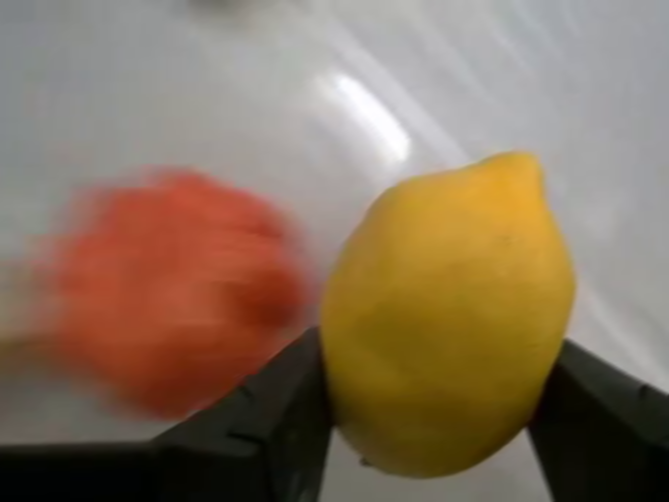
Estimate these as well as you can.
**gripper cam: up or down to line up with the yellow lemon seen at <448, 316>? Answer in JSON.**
{"result": "up"}

